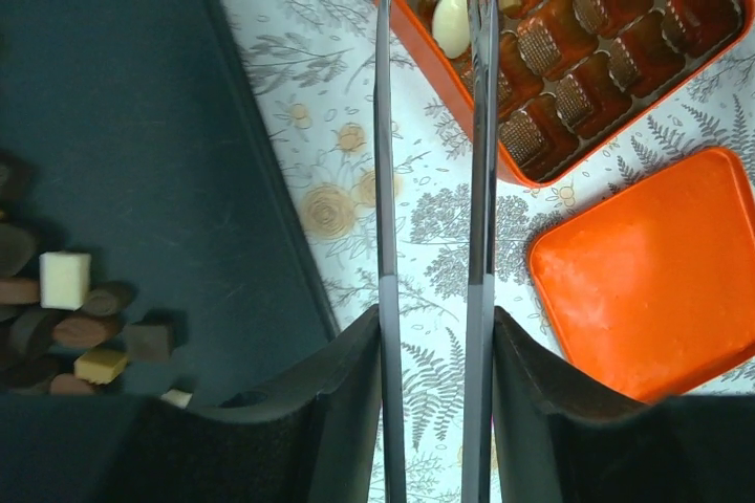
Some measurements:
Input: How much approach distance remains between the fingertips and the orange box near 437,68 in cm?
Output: roughly 18.1 cm
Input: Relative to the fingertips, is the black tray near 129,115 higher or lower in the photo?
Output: higher
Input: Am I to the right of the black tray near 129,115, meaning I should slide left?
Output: yep
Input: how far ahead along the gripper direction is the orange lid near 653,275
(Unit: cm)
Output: roughly 14.2 cm
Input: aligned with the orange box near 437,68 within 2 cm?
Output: yep
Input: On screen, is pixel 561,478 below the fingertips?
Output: yep
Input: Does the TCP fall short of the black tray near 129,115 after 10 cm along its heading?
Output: yep
